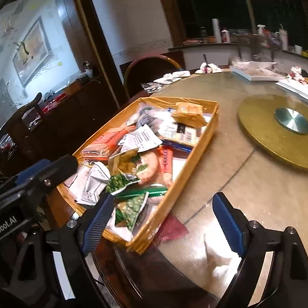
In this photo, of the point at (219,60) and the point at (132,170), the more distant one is the point at (219,60).
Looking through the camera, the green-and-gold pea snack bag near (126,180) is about 0.167m away.
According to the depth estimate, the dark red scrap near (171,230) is 0.182m from the camera.
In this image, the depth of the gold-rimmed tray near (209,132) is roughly 0.239m.
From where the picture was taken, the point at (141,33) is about 1.187m away.
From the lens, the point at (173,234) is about 0.179m away.
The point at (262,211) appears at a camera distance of 0.165m.
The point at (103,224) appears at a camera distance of 0.088m.
